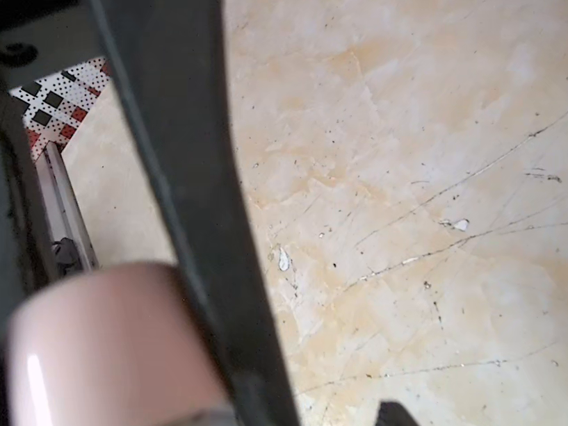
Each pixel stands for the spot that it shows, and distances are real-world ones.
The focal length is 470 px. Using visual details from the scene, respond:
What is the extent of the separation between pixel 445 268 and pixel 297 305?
0.313 ft

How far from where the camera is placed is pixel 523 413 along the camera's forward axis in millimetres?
223

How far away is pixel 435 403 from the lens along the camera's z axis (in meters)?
0.24

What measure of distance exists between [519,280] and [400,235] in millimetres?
65

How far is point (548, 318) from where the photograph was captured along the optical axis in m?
0.23

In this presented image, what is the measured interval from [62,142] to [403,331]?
23.22 inches

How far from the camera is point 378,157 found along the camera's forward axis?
0.31m

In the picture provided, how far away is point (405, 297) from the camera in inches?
10.62

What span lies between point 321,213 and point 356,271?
0.155 feet

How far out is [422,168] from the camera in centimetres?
28.8

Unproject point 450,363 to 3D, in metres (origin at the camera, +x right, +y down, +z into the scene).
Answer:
(0.081, 0.068, 0.247)

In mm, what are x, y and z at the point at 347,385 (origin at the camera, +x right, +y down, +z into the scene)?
(34, 89, 274)

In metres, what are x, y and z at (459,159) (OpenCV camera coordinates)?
(0.098, -0.030, 0.275)

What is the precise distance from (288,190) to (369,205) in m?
0.07

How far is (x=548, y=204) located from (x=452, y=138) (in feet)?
0.20

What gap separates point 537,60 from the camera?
0.873ft

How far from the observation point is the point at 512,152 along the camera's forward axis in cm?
25.9

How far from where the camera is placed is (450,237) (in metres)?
0.27

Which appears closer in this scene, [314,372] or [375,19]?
[314,372]
